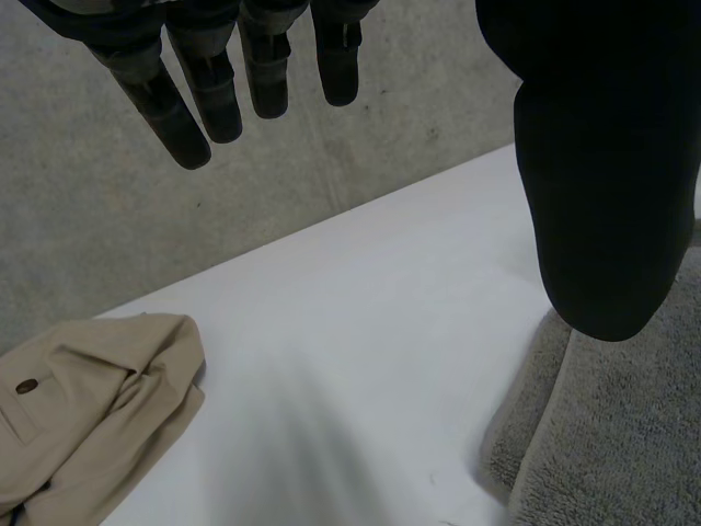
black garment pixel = black garment not found
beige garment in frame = 1
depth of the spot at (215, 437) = 330 millimeters
